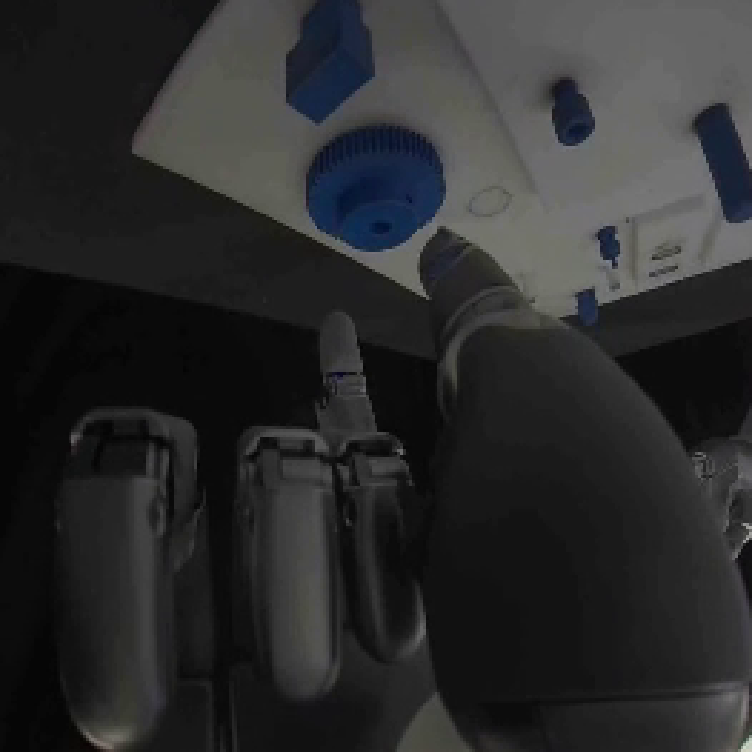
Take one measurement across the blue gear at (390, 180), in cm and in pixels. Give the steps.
Physical span ≈ 5.6 cm
Edge pixels: (313, 219), (438, 156)
Apparent span = √((438 − 313)² + (219 − 156)²) = 140 px
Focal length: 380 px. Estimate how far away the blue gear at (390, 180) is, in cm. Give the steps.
Distance from the camera = focal length × physical span ÷ apparent span = 380 × 5.6 ÷ 140 = 15.2 cm
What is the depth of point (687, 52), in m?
0.090
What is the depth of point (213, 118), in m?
0.109
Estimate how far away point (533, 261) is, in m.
0.263
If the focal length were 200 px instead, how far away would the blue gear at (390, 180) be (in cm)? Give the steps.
Distance from the camera = focal length × physical span ÷ apparent span = 200 × 5.6 ÷ 140 = 8.0 cm
